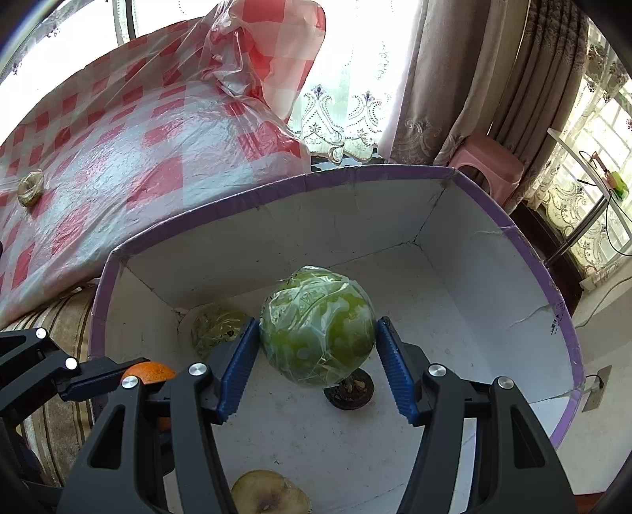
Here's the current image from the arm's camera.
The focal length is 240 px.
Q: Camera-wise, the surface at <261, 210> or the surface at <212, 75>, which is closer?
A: surface at <261, 210>
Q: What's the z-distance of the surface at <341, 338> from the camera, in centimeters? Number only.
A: 9.2
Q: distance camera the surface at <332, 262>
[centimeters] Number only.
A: 25.7
